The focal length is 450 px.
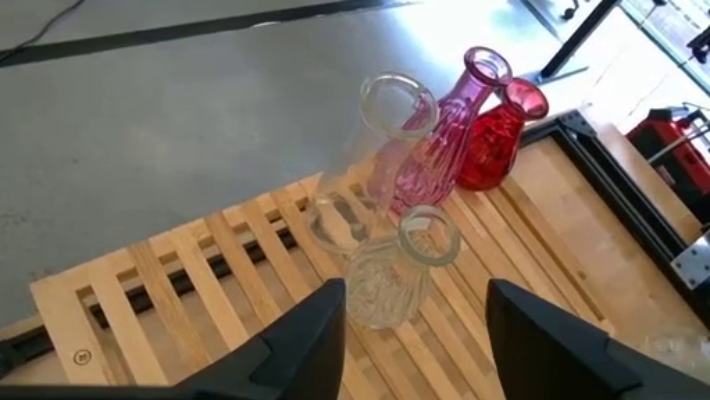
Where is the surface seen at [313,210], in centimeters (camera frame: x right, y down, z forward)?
(-3.3, 0.9, 36.4)

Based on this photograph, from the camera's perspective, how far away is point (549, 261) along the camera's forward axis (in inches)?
16.41

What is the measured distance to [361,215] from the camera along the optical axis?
1.150 feet

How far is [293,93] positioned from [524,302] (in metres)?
1.83

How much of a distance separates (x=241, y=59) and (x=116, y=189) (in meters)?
0.76

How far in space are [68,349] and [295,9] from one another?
2.11m

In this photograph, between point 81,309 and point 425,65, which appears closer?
point 81,309

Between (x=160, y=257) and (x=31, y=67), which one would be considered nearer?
(x=160, y=257)

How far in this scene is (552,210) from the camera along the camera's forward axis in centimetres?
68.8

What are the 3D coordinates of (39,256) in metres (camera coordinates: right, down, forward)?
(-0.842, 0.152, 1.222)

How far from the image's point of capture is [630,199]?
2.469 ft

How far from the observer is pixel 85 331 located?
10.83 inches

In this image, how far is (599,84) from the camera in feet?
8.41

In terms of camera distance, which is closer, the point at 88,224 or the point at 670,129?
the point at 88,224

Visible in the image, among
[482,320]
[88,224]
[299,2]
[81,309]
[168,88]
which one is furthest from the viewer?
[299,2]

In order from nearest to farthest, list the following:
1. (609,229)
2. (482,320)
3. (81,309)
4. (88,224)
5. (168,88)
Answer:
(81,309) → (482,320) → (609,229) → (88,224) → (168,88)

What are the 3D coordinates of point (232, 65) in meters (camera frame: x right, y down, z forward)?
(-0.483, -0.529, 1.823)

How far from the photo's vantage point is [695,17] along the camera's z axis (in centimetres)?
209.7

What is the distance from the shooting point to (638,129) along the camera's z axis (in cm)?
209.0

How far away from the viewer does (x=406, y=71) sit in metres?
2.15

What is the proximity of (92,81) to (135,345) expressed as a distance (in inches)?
62.33

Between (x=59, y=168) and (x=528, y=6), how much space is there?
2.75m

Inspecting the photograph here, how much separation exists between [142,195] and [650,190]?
1.34 meters
